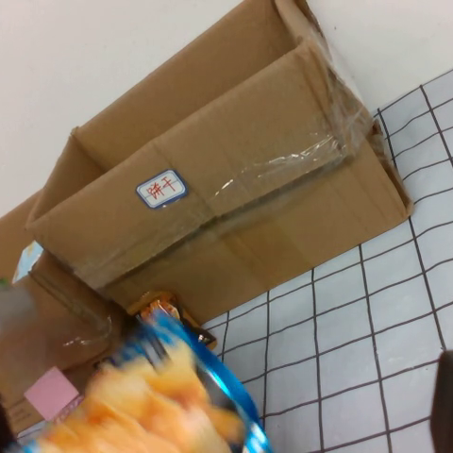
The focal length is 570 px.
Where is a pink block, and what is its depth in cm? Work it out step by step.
Position in the image: (53, 392)
Endpoints: (39, 380), (64, 407)
Size in pixels = sqrt((64 - 39)^2 + (407 - 380)^2) = 37 px
Physical size: about 3.5 cm
Distance = focal length * physical size / size in pixels = 570 * 3.5 / 37 = 53.9 cm
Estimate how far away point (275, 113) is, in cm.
40.8
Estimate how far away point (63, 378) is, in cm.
54.5
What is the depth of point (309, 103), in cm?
40.6
